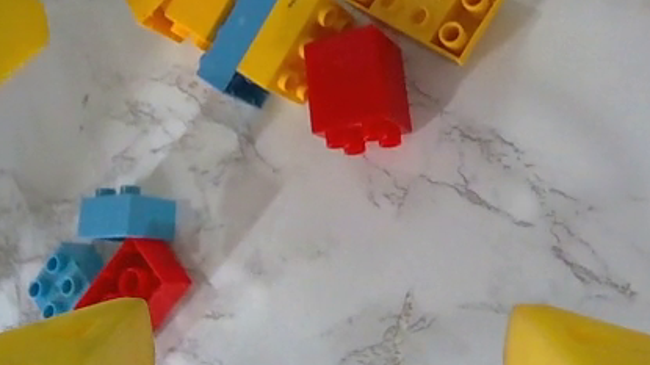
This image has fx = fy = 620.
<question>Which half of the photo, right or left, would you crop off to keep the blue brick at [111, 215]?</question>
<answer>Right.</answer>
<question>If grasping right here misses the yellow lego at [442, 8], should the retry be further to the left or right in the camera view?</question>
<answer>Right.</answer>
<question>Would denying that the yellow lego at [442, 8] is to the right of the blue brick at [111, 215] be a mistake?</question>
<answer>Yes.</answer>
